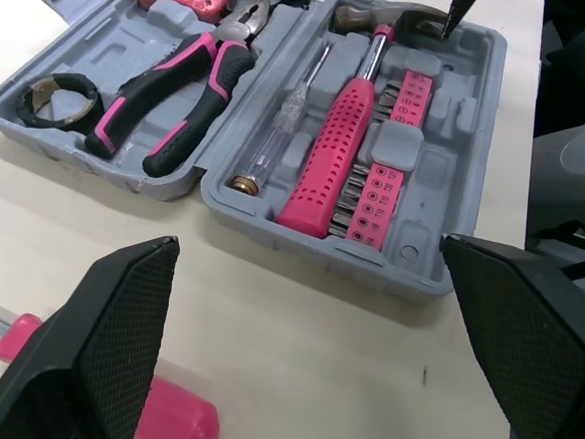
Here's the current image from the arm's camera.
I'd like the distance from the camera to the point at (x=502, y=197).
Options: 333 mm | 575 mm | 992 mm | 193 mm
Answer: 193 mm
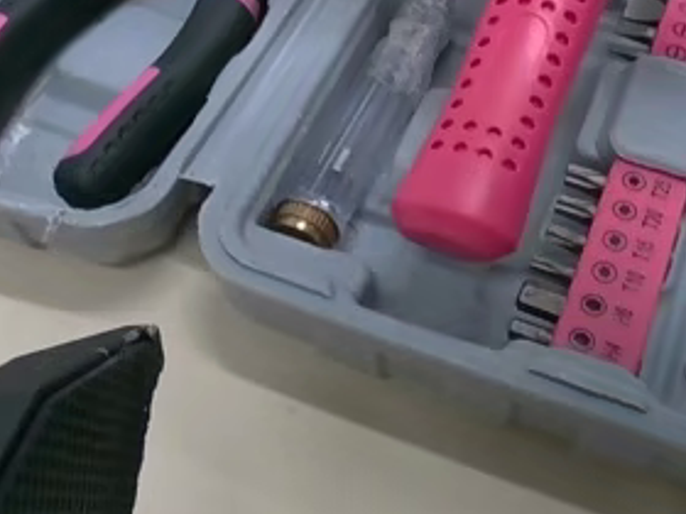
I'd like the distance from the camera to the point at (x=677, y=72).
Options: 106 mm | 198 mm | 369 mm
Answer: 198 mm
